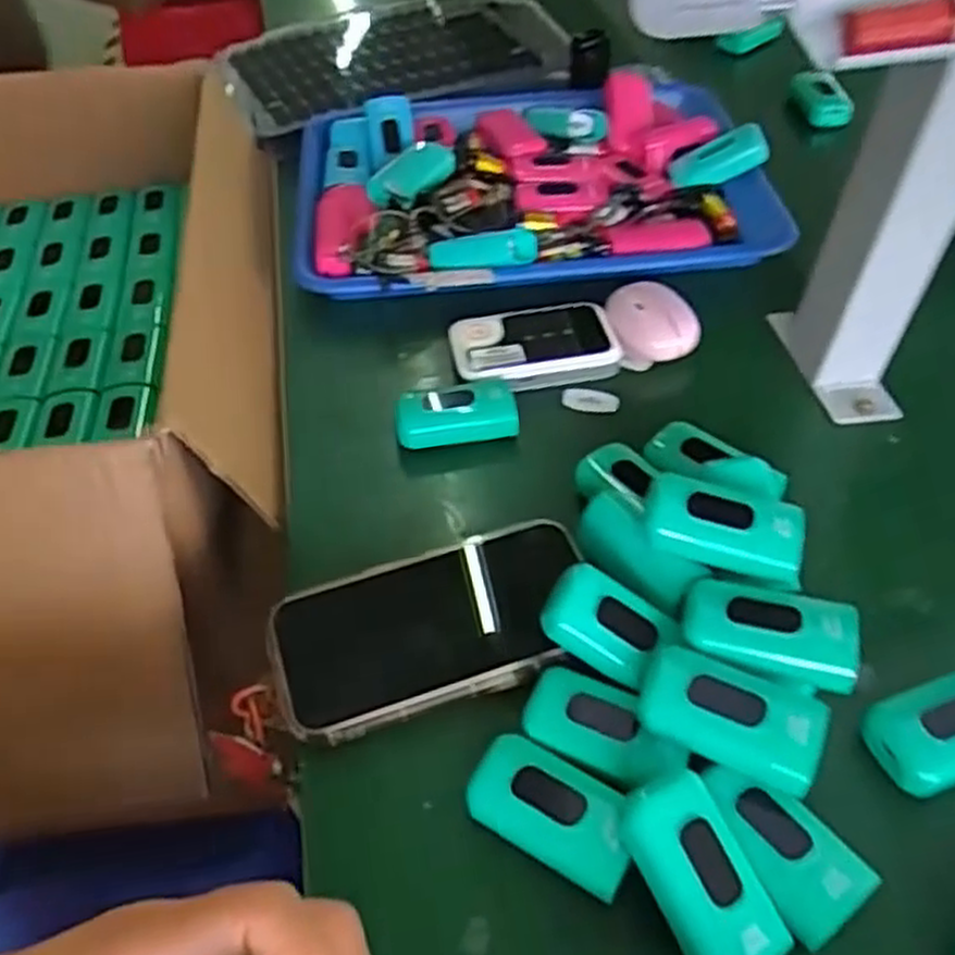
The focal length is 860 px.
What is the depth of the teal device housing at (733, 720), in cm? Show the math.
Opposite edges: (643, 684), (822, 754)
True size ~ 7.5 cm
Size in pixels = sqrt((822 - 643)**2 + (754 - 684)**2) = 192 px
Depth = focal length * true size / size in pixels = 860 * 7.5 / 192 = 33.6 cm
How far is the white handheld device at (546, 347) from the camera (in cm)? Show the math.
Opposite edges: (452, 360), (616, 336)
True size ~ 10.1 cm
Size in pixels = sqrt((616 - 452)**2 + (360 - 336)**2) = 166 px
Depth = focal length * true size / size in pixels = 860 * 10.1 / 166 = 52.3 cm
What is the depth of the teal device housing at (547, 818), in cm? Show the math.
Opposite edges: (476, 767), (629, 865)
True size ~ 6.9 cm
Size in pixels = sqrt((629 - 476)**2 + (865 - 767)**2) = 182 px
Depth = focal length * true size / size in pixels = 860 * 6.9 / 182 = 32.6 cm
